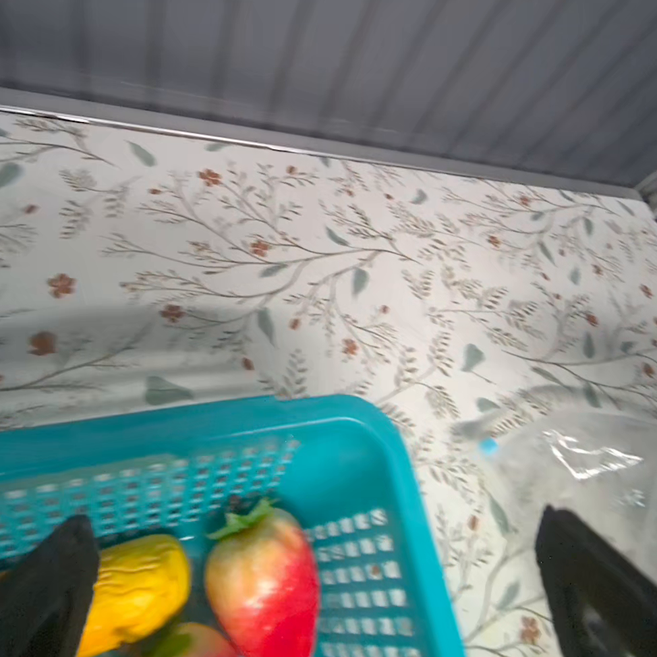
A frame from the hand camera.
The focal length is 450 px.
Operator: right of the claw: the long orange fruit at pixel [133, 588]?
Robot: No.
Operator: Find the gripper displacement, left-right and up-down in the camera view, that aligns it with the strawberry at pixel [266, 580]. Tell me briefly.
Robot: It needs 0.024 metres to the left and 0.137 metres down.
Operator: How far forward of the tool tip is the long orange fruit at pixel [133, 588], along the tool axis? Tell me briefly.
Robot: Around 0.068 metres forward.
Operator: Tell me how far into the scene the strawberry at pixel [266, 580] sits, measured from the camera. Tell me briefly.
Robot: That's 0.224 metres.
